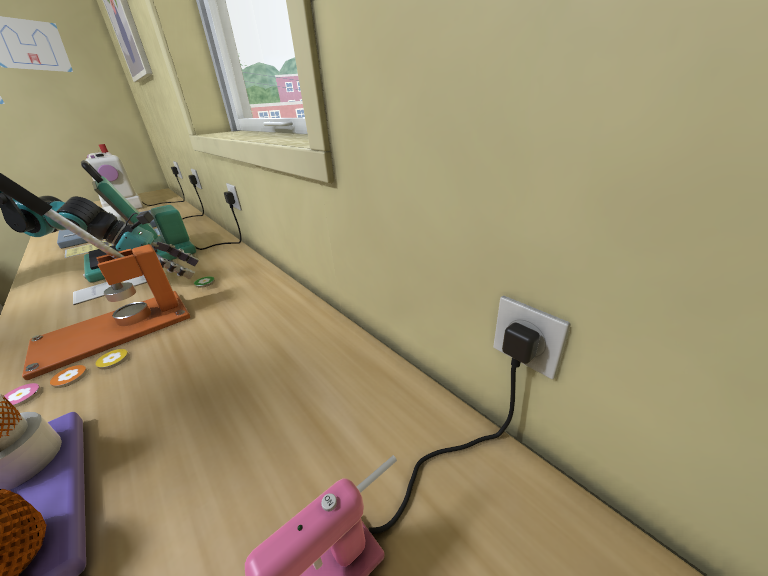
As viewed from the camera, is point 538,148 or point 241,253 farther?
point 241,253

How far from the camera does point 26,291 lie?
0.976 meters

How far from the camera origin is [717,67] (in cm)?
21.0

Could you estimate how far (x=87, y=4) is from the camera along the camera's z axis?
1762 mm

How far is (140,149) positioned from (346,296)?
7.307 feet

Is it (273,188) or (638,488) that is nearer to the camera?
(638,488)

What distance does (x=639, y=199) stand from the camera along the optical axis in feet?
0.875

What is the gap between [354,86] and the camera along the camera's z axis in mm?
475

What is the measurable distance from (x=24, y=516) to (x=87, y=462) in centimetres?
15.3

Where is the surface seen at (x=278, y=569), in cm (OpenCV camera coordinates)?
(-8.5, 22.7, 26.2)

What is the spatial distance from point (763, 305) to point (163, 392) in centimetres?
78.1

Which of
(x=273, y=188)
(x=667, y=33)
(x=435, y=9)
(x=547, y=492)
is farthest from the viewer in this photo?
(x=273, y=188)

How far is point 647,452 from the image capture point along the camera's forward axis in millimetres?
340

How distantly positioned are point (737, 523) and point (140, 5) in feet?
6.326

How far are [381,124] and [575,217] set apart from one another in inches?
11.49

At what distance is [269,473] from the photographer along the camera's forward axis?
44.5 cm

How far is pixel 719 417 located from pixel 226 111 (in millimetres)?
1551

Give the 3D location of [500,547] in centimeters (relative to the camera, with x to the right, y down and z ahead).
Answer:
(12.8, 28.6, 35.7)

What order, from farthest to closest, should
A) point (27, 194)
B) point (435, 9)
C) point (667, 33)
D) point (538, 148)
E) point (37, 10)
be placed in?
point (37, 10)
point (27, 194)
point (435, 9)
point (538, 148)
point (667, 33)

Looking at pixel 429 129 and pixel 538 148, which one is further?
pixel 429 129

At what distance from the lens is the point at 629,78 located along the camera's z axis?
0.801ft

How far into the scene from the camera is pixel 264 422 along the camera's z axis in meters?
0.518

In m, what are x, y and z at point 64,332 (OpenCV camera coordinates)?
(-0.735, 0.102, 0.745)
